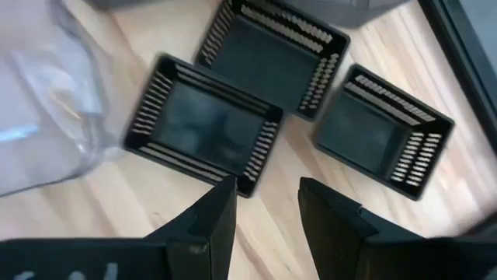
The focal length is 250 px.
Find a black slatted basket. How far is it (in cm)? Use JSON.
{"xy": [204, 127], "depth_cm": 33.1}
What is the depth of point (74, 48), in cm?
31.2
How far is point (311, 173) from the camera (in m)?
0.350
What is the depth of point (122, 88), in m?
0.319
